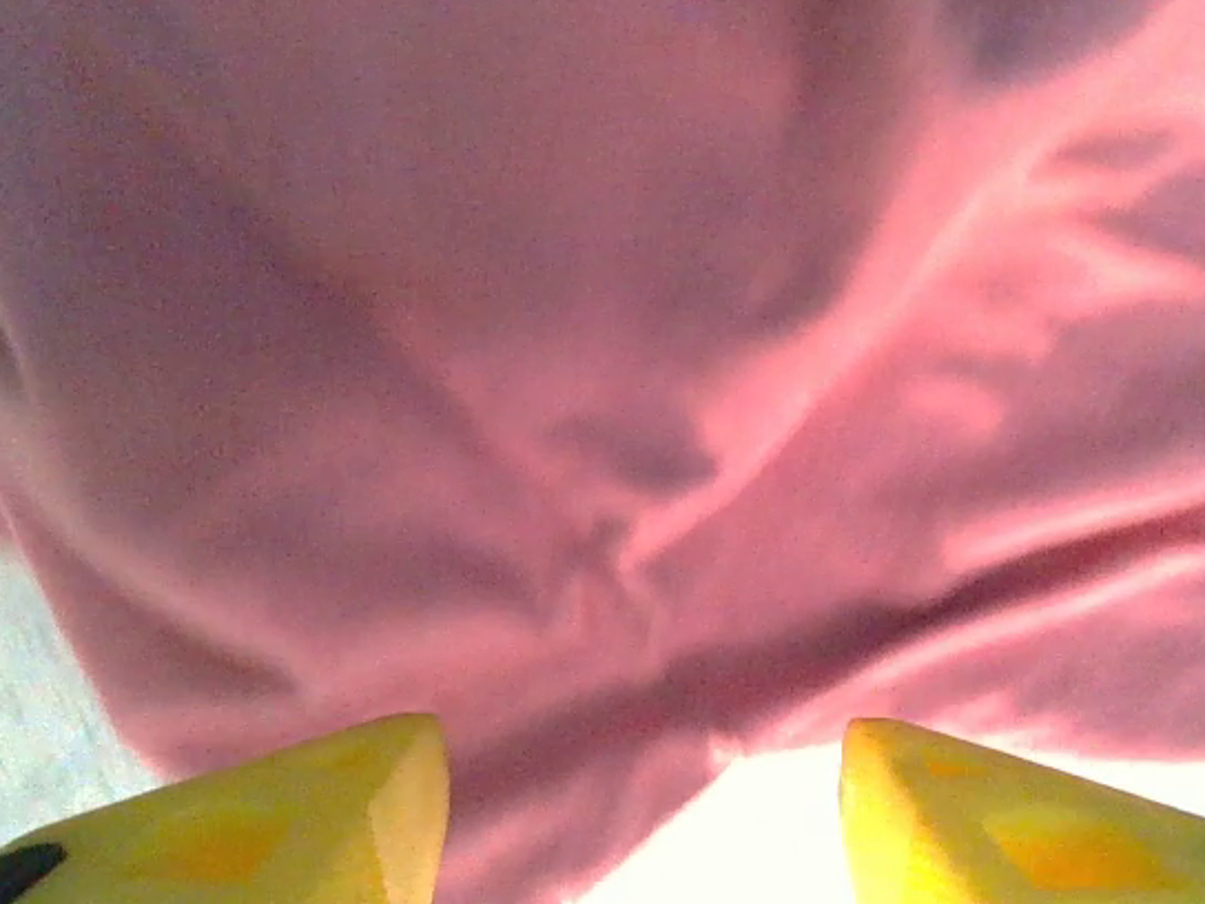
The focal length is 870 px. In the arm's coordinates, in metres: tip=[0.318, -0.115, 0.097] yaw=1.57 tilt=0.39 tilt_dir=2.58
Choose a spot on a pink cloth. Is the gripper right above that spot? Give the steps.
Pink cloth: pixel (641, 346)
Going straight down, the gripper lands at: (554, 556)
Gap right in the picture ≈ 0.017 m
Gap up in the picture ≈ 0.042 m
Picture right, in the arm's axes = (cos(yaw), sin(yaw)) = (cos(1.57), sin(1.57)) = (0.001, 1.000)
Picture up, in the arm's axes = (-sin(yaw), cos(yaw)) = (-1.000, 0.001)
Move = gap right × picture right + gap up × picture up = 0.017 × (0.001, 1.000) + 0.042 × (-1.000, 0.001) = (-0.042, 0.017) m
Target = tip + move = (0.318, -0.115) + (-0.042, 0.017) = (0.276, -0.098) m
Length of the move = √((-0.042)² + 0.017²) = 0.045 m
Lined up (within 0.02 m)? 0.045 ≥ 0.02, so no
